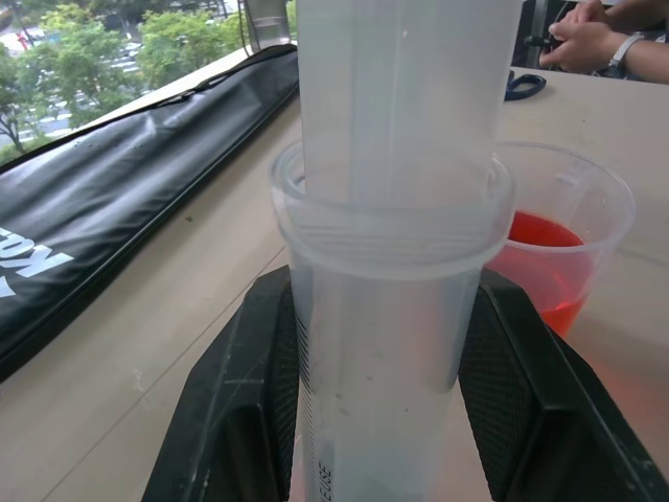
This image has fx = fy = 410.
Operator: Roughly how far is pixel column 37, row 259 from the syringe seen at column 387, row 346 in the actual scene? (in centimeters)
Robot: About 30.0 cm.
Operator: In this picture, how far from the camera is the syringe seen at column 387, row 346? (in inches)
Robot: About 2.9 in.
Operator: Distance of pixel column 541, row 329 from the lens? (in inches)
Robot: About 2.6 in.
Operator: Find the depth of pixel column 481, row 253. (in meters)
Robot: About 0.070 m.
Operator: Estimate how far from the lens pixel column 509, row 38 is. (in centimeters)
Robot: About 6.3 cm.
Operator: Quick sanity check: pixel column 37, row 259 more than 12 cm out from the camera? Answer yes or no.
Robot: Yes.
